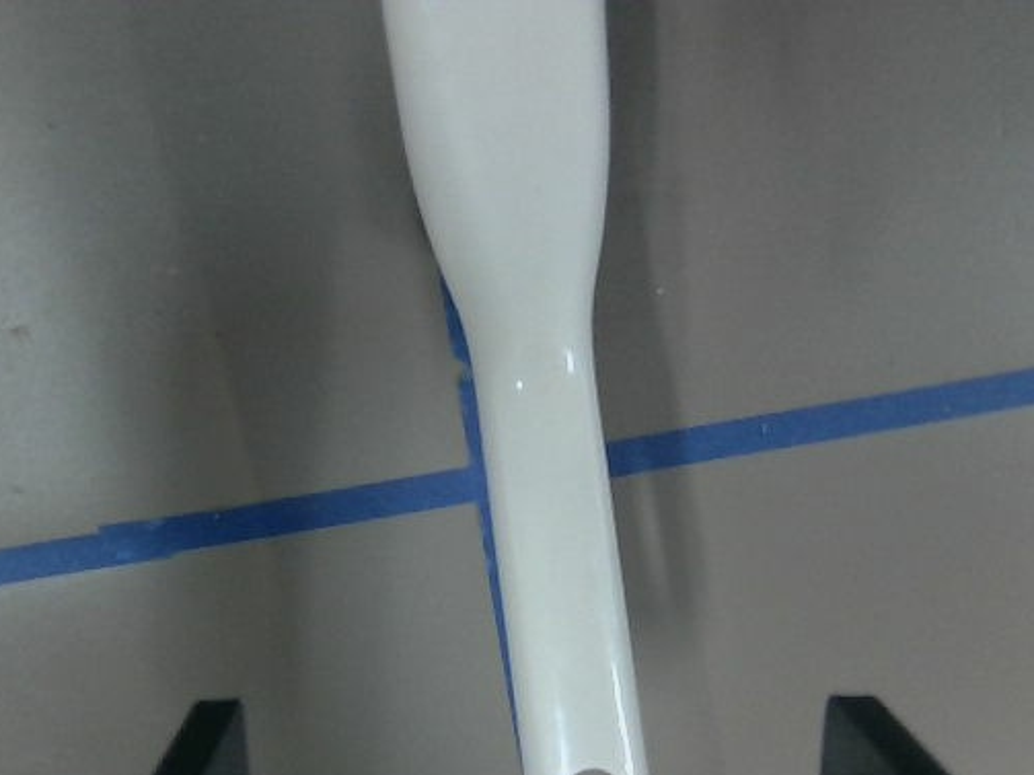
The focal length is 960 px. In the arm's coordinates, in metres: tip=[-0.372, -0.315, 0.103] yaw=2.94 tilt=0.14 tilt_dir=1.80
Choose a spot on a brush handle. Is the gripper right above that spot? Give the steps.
Brush handle: at (498, 77)
Spot straight below the gripper: (515, 640)
Offset right in the image: about -0.001 m
Offset up in the image: about 0.102 m
Image right, in the arm's axes = (cos(yaw), sin(yaw)) = (cos(2.94), sin(2.94)) = (-0.980, 0.200)
Image up, in the arm's axes = (-sin(yaw), cos(yaw)) = (-0.200, -0.980)
Move = offset right * image right + offset up * image up = -0.001 * (-0.980, 0.200) + 0.102 * (-0.200, -0.980) = (-0.019, -0.100) m
Goal = tip + move = (-0.372, -0.315) + (-0.019, -0.100) = (-0.391, -0.415) m
Distance to move = sqrt((-0.019)^2 + (-0.100)^2) = 0.102 m
Lined up (within 0.02 m)? 0.102 >= 0.02, so no
